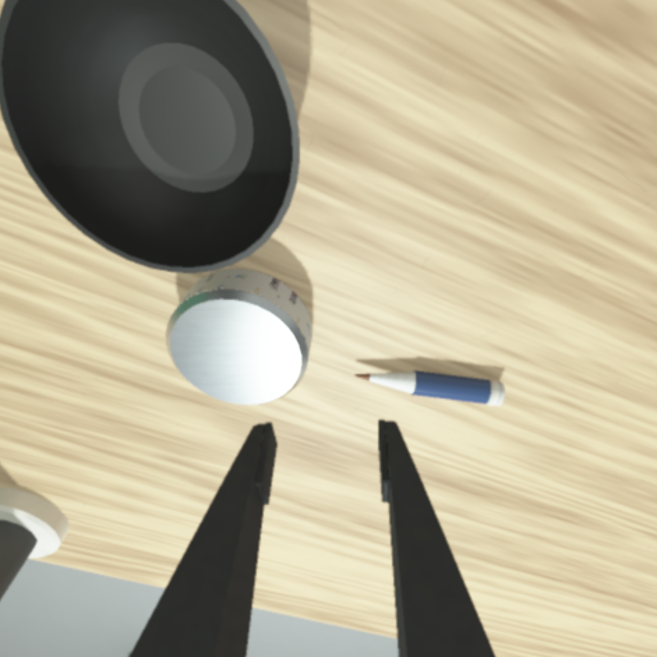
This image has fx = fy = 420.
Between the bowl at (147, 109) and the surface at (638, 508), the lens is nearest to the bowl at (147, 109).
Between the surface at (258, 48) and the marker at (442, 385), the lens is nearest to the surface at (258, 48).
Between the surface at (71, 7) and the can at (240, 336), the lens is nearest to the surface at (71, 7).
